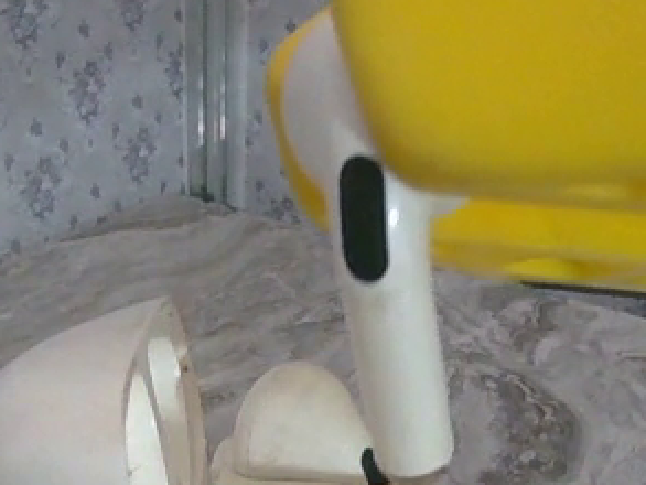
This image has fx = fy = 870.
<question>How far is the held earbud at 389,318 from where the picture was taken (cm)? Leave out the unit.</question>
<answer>5.7</answer>
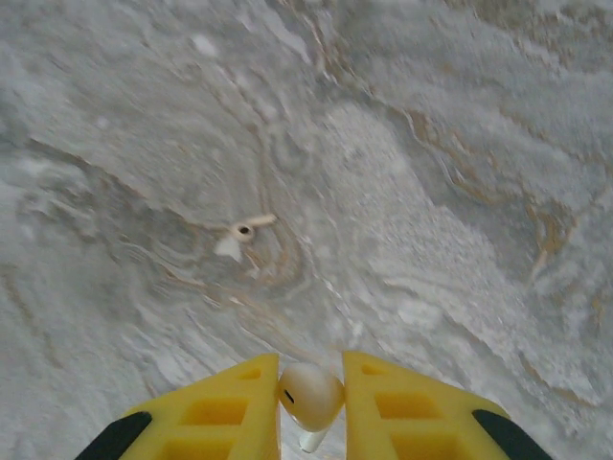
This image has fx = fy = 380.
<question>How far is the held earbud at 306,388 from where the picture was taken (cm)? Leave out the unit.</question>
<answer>7.8</answer>
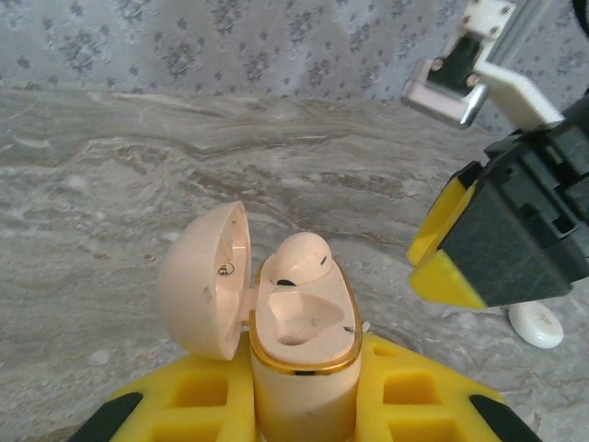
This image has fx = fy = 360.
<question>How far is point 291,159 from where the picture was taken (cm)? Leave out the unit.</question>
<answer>45.2</answer>
